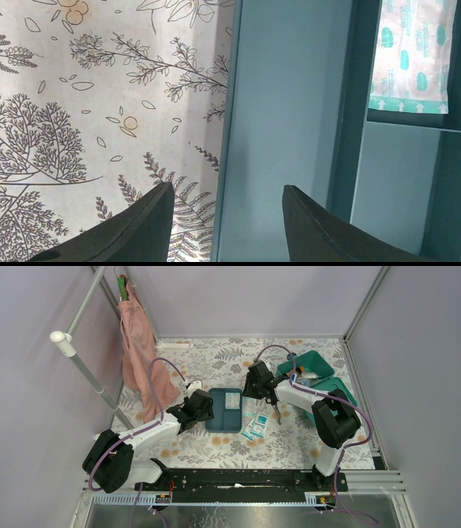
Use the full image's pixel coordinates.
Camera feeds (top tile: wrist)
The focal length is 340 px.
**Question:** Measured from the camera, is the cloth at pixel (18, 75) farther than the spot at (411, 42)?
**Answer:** no

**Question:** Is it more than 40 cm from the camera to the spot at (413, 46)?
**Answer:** no

